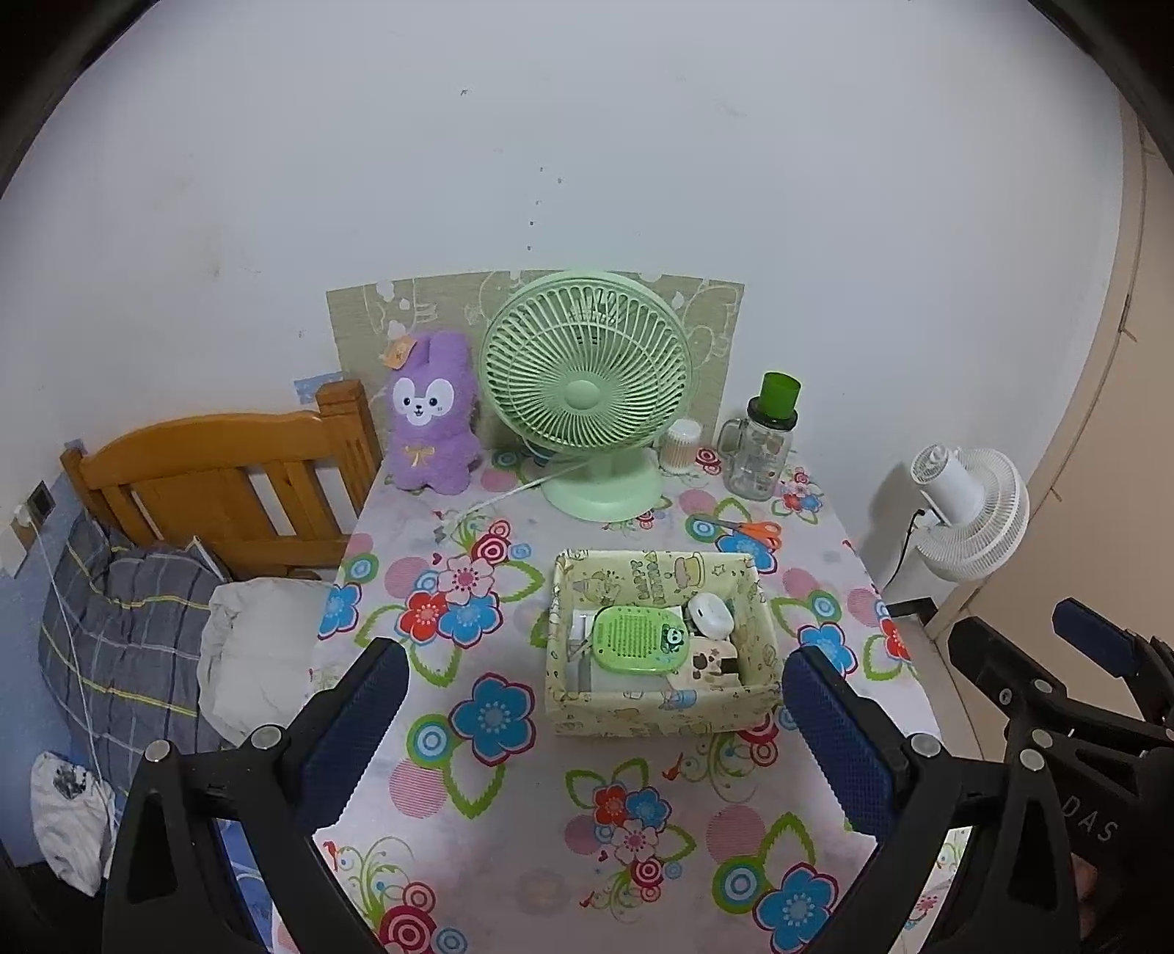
Can you measure the green oval gadget at column 638, row 636 to the patterned storage box at column 659, row 704 in mm? Say it as you would aloud. -> Ninety-seven millimetres.
what depth is the round white case at
(Unit: mm) Say it as you would aloud. -> Four hundred twenty-nine millimetres.
When you look at this picture and think about how far things are from the camera, which would you say is nearer, the flower-print cloth or the green oval gadget? -> The flower-print cloth.
